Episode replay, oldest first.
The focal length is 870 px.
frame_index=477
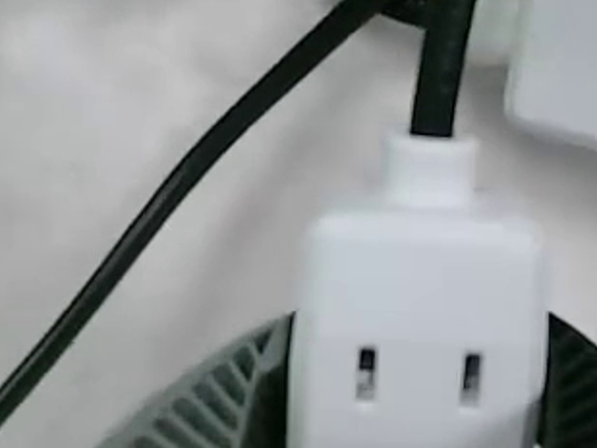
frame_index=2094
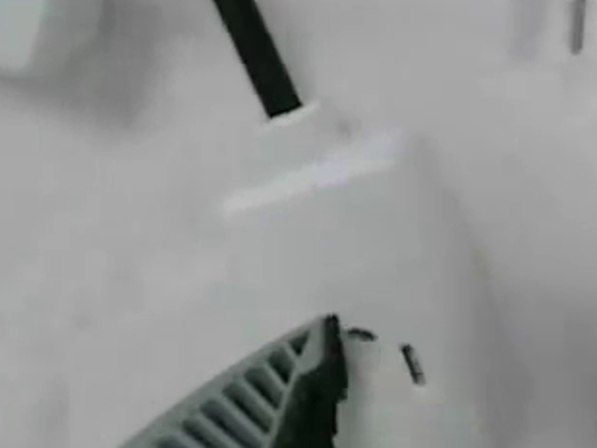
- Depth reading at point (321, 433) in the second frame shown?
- 11.8 centimeters
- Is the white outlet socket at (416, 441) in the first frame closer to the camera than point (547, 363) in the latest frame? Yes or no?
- yes
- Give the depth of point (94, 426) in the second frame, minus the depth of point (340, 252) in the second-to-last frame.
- 4.5 centimeters
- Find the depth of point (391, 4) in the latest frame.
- 11.2 centimeters
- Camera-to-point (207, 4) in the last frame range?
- 11.5 centimeters
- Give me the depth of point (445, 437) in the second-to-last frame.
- 10.4 centimeters
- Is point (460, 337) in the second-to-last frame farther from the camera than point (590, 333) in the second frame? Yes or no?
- no
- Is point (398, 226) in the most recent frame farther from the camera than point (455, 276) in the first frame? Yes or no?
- yes
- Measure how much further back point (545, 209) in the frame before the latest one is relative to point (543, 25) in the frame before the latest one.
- 2.4 centimeters
